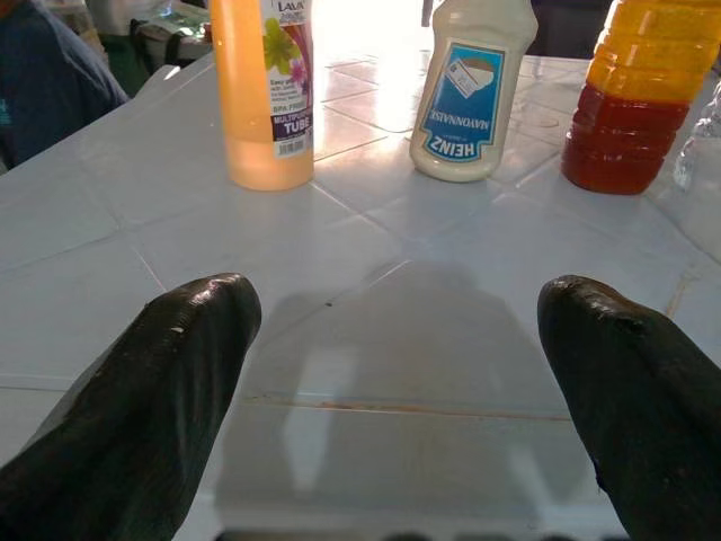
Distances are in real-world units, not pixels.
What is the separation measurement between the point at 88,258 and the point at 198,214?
6.0 centimetres

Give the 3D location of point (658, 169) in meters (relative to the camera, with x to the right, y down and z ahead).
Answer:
(0.186, -0.064, 0.287)

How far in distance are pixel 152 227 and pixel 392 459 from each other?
0.17 m

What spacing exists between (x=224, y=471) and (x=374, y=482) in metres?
0.04

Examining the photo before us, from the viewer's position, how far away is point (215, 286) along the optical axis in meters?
0.09

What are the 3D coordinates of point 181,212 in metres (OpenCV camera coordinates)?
(-0.100, -0.032, 0.252)

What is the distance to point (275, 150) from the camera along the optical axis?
10.06 inches

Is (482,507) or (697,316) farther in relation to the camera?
(697,316)

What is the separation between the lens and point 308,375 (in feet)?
0.52

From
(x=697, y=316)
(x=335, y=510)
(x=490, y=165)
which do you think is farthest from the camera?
(x=490, y=165)

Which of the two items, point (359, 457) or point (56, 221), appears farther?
point (56, 221)

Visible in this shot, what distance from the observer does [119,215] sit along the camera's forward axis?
0.802 feet

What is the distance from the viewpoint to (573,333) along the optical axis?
8.7cm

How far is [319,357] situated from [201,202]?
14.2 cm

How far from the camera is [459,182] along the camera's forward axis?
292mm

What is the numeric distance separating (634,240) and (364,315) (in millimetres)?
164

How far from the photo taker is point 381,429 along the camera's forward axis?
0.471 feet

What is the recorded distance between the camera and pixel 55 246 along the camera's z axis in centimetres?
21.8

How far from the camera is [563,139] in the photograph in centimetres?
37.8

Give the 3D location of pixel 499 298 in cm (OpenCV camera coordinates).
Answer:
(6.0, 1.2, 20.1)

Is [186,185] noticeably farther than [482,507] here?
Yes

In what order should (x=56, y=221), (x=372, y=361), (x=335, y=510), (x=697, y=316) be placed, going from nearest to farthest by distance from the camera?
(x=335, y=510), (x=372, y=361), (x=697, y=316), (x=56, y=221)

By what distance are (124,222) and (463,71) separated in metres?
0.20
